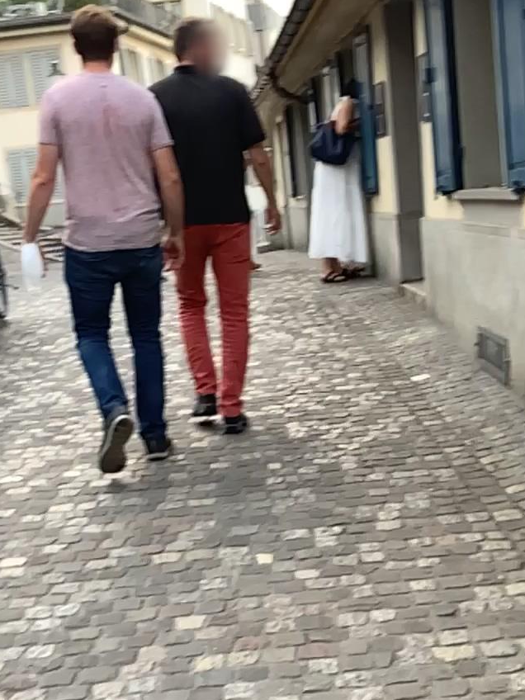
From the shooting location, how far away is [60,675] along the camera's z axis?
3.54 meters

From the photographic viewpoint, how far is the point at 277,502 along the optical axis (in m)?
4.90

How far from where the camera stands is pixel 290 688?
3.34m

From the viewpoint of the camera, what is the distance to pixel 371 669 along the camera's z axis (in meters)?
3.41
